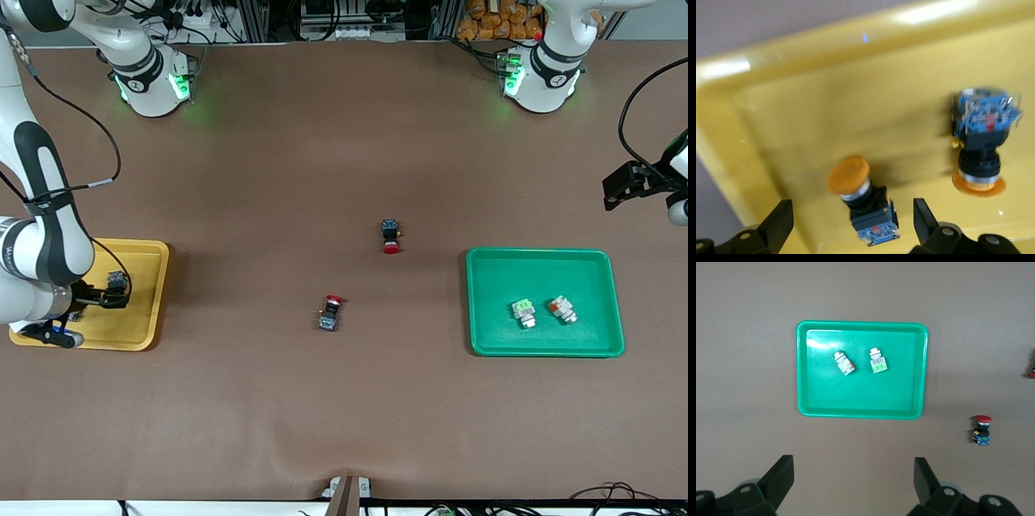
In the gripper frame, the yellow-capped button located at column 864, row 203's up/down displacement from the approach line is 3 mm down.
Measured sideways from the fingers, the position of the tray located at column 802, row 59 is 30 mm left.
